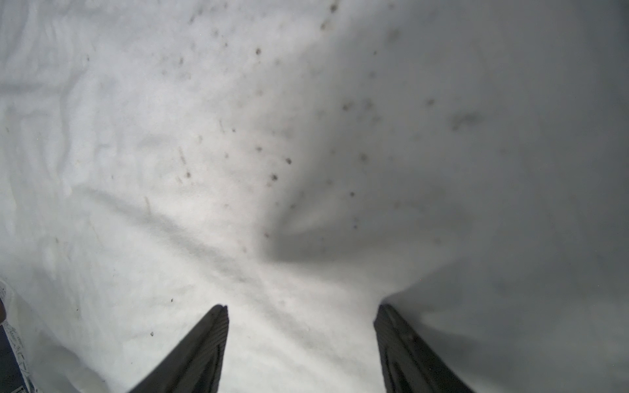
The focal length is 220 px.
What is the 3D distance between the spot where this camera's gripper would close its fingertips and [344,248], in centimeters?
3.3

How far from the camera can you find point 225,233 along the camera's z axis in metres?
0.126

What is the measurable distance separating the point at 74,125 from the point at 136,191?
8.5 cm

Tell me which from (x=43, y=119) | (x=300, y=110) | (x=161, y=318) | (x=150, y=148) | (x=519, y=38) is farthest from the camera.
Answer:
(x=43, y=119)

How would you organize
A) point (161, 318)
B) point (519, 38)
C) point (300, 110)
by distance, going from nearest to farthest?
1. point (519, 38)
2. point (300, 110)
3. point (161, 318)

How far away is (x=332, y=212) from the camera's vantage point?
97 millimetres

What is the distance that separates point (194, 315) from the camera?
15.3 cm

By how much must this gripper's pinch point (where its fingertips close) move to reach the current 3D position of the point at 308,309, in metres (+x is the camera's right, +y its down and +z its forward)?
(0.003, 0.006, 0.017)

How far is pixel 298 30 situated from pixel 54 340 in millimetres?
482

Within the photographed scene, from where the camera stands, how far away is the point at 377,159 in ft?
0.277

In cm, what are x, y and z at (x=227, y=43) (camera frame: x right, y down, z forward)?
(-3.5, -6.4, 10.2)

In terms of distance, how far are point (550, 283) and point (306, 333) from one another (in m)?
0.099

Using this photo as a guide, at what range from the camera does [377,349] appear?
0.099m

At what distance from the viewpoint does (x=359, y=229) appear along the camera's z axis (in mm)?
93

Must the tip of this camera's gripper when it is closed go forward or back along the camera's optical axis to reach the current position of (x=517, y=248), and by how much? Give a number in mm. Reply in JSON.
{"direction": "back", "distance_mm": 23}

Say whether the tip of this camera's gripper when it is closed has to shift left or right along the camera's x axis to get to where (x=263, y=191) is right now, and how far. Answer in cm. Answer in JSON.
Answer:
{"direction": "left", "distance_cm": 1.9}

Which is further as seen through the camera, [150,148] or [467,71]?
[150,148]

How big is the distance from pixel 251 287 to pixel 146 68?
0.133 meters

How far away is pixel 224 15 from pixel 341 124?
0.073 metres

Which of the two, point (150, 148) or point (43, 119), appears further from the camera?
point (43, 119)

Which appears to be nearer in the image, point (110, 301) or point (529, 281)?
point (529, 281)

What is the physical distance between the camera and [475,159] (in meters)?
0.072

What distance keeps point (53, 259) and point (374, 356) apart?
1.144ft

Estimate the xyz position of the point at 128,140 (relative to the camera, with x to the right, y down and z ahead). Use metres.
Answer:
(-0.118, -0.032, 0.148)

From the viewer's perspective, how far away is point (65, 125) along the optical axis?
0.180m

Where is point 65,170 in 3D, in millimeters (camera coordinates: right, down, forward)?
(-212, -17, 196)

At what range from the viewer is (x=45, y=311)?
298mm
